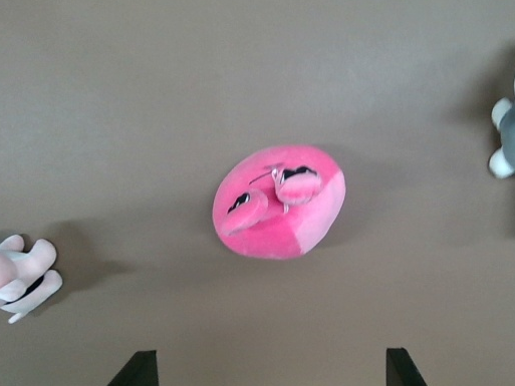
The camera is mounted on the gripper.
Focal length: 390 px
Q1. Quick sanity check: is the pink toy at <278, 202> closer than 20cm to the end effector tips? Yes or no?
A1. No

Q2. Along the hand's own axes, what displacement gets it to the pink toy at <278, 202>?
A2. 1.0cm to the left, 4.1cm up, 29.7cm forward

